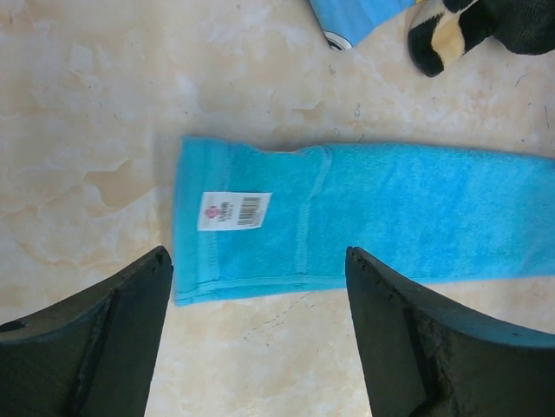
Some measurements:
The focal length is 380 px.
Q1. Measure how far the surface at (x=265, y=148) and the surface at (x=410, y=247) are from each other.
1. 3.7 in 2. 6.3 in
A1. 2.

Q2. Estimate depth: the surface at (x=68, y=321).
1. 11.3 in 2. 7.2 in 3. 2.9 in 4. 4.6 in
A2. 3.

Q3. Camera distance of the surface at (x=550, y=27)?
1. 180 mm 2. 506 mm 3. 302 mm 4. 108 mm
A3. 3.

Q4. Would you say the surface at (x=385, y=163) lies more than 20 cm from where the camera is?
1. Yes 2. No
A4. 1.

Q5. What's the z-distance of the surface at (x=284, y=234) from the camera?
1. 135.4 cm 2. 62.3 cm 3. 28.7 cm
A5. 3.

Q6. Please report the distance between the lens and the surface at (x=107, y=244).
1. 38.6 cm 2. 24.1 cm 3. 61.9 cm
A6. 2.

